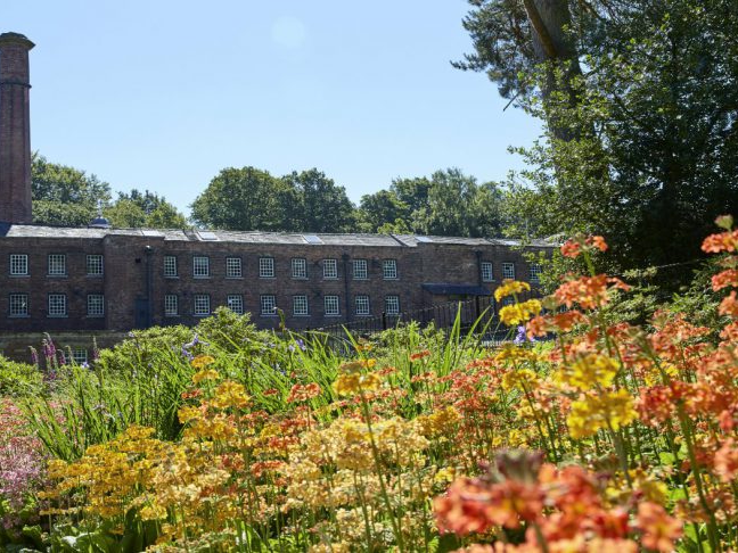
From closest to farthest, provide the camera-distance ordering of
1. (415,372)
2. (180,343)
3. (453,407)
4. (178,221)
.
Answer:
(453,407)
(415,372)
(180,343)
(178,221)

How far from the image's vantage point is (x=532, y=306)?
2.28 metres

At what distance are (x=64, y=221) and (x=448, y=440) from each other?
64604mm

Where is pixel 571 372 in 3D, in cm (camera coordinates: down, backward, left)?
(20, -158, -42)

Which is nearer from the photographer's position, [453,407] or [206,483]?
[206,483]

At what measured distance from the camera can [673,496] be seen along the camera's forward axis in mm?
2903

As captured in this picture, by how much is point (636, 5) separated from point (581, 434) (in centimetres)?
1745

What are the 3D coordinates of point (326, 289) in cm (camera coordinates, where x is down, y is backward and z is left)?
(76, -4352, 249)

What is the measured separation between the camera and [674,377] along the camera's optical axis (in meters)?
3.40

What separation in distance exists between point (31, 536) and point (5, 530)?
22cm

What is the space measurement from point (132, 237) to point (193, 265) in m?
3.65

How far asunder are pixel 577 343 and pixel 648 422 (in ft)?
1.01

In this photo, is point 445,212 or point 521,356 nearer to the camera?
point 521,356

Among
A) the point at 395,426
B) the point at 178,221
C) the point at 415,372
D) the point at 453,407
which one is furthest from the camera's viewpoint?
the point at 178,221

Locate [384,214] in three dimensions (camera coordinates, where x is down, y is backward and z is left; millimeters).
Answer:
(-6183, -74682, -1521)

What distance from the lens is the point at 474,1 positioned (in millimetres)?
20197

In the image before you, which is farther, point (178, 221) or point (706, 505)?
point (178, 221)

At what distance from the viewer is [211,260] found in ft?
136

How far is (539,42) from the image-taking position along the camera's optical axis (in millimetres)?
17457

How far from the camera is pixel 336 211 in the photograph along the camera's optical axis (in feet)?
222

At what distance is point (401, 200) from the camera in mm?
77163

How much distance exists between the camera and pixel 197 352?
740 centimetres

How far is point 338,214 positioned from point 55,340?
36626 mm
